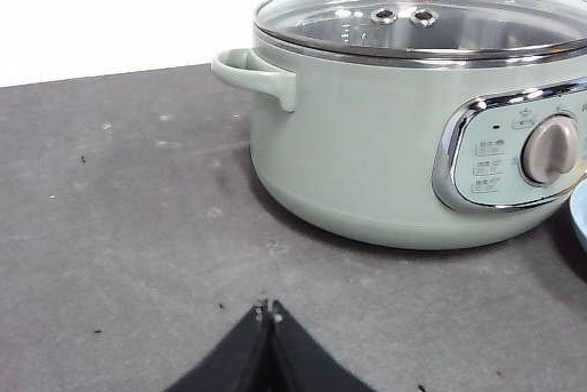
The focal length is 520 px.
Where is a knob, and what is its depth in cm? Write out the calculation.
Pixel: (549, 156)
Edge pixels: (550, 117), (550, 182)
Size in pixels = 182 - 117 = 65 px
Real size ≈ 3.9 cm
Distance = focal length × real size / size in pixels = 520 × 3.9 / 65 = 31.2 cm
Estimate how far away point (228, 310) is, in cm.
31.4
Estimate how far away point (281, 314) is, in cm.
12.1
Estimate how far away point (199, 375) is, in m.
0.092
